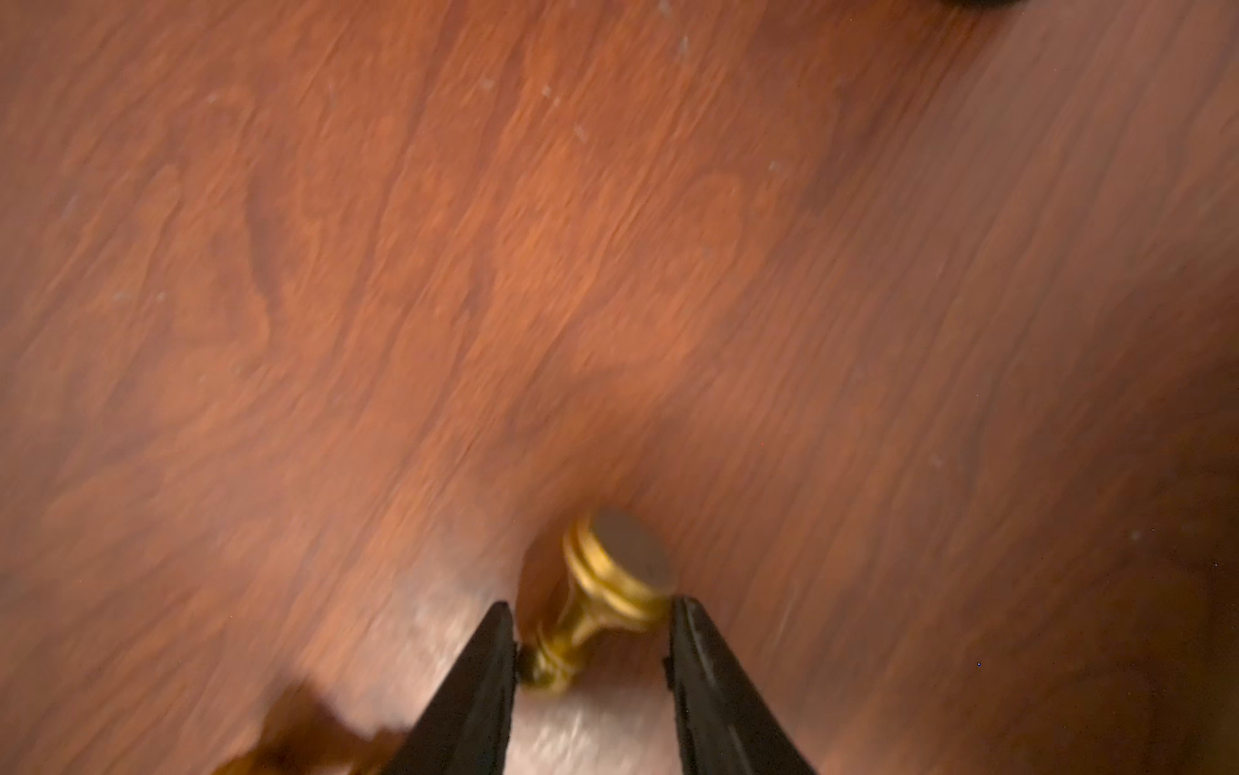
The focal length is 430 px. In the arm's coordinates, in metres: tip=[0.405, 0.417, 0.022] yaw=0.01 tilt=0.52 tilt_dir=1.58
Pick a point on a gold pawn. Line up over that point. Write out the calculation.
Gold pawn: at (621, 579)
Where the gripper would land: (605, 631)
Gap right in the picture ≈ 0.003 m
Gap up in the picture ≈ 0.013 m
Picture right, in the arm's axes = (cos(yaw), sin(yaw)) = (cos(0.01), sin(0.01)) = (1.000, 0.010)
Picture up, in the arm's axes = (-sin(yaw), cos(yaw)) = (-0.010, 1.000)
Move = gap right × picture right + gap up × picture up = 0.003 × (1.000, 0.010) + 0.013 × (-0.010, 1.000) = (0.003, 0.013) m
Target = tip + move = (0.405, 0.417) + (0.003, 0.013) = (0.408, 0.430) m
Distance to move = √(0.003² + 0.013²) = 0.013 m
Lined up before the move (within 0.02 m)? 0.013 < 0.02, so yes
